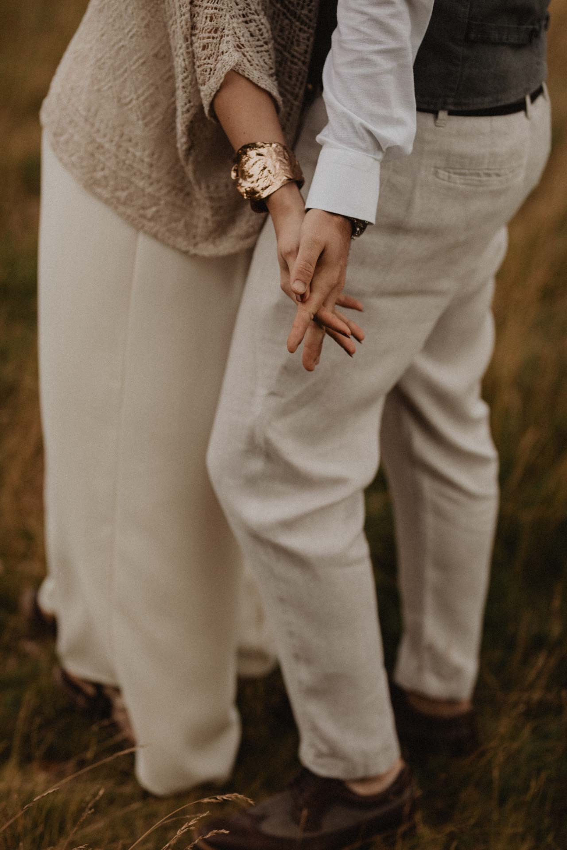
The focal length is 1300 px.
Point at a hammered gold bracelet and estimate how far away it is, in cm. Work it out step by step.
Position in the image: (264, 171)
Edge pixels: (236, 187), (294, 154)
Span in pixels = √((294 - 236)² + (187 - 154)²) = 67 px
Real span ≈ 7.8 cm
Distance = focal length · real span / span in pixels = 1300 · 7.8 / 67 = 151.3 cm
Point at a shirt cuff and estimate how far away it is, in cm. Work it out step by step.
Position in the image: (345, 183)
Edge pixels: (318, 159), (375, 209)
Span in pixels = √((375 - 318)² + (209 - 159)²) = 76 px
Real span ≈ 8.6 cm
Distance = focal length · real span / span in pixels = 1300 · 8.6 / 76 = 147.1 cm
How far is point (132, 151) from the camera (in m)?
1.709
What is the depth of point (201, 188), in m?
1.687
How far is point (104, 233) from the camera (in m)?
1.787
